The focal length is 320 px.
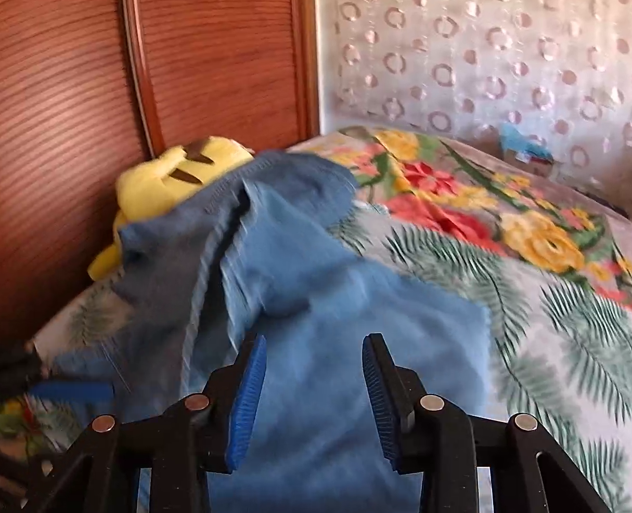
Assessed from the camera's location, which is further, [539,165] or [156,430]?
[539,165]

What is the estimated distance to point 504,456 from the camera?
0.062 metres

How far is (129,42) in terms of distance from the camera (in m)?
0.587

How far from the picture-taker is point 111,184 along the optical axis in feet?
2.343

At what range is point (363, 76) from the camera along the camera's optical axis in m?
1.936

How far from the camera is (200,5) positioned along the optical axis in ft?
2.320

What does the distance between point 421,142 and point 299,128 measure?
519mm

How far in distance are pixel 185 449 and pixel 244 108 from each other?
114.4 cm

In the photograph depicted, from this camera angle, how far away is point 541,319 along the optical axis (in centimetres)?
31.3

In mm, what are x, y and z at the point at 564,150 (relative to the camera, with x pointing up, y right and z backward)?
(619, 1411, -1422)

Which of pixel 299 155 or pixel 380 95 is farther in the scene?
pixel 380 95

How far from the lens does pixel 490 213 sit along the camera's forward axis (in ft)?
3.125

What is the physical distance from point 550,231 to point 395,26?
1.533 meters

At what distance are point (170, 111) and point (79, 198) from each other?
34.5 cm

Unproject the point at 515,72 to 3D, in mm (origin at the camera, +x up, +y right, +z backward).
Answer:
(1036, 1109, -1386)

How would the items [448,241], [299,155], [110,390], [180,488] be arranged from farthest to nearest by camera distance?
[299,155]
[448,241]
[110,390]
[180,488]

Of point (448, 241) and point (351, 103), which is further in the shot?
point (351, 103)

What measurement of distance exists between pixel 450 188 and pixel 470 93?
100.6 cm

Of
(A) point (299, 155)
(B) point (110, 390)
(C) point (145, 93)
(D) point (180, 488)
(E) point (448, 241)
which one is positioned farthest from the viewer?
(C) point (145, 93)

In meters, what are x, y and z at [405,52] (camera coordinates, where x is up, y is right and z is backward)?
(1.246, 0.546, -1.688)

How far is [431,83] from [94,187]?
6.035 ft

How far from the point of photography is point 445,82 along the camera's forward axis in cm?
166.4

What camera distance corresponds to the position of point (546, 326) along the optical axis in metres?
0.304
